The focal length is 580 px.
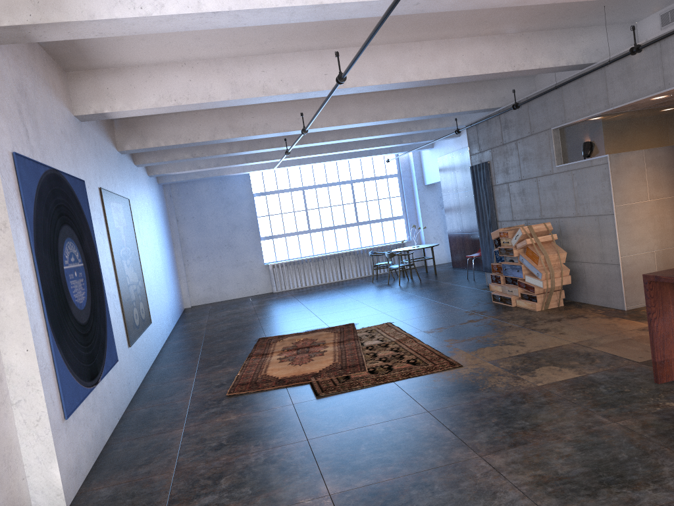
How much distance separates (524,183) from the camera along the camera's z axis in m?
10.1

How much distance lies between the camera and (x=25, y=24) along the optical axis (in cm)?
403

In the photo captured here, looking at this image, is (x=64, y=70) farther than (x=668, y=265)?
No

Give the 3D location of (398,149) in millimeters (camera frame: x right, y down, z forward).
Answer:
(1040, -3308, 16563)

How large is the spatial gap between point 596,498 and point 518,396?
191 centimetres

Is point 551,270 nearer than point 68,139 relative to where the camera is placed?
No

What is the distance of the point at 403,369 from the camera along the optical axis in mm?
6674

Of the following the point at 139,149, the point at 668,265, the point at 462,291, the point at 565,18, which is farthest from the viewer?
the point at 462,291

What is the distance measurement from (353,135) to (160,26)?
26.2 feet

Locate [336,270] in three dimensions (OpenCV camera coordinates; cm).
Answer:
(-79, 14, 1773)

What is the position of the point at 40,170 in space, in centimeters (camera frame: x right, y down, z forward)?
(-279, -82, 505)

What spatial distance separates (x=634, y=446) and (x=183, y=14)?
442cm

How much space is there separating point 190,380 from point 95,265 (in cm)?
214

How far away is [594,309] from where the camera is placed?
8.39m

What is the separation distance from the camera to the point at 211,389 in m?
7.19

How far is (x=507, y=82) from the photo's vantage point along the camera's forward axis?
11010mm

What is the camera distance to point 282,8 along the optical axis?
444 cm

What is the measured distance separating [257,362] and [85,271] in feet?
9.44

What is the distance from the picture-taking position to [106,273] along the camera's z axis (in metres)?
7.10

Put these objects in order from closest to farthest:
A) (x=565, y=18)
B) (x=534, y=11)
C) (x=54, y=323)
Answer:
(x=54, y=323) → (x=534, y=11) → (x=565, y=18)

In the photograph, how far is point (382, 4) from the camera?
15.4ft

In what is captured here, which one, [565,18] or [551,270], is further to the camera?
[551,270]

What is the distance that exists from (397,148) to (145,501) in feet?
44.4
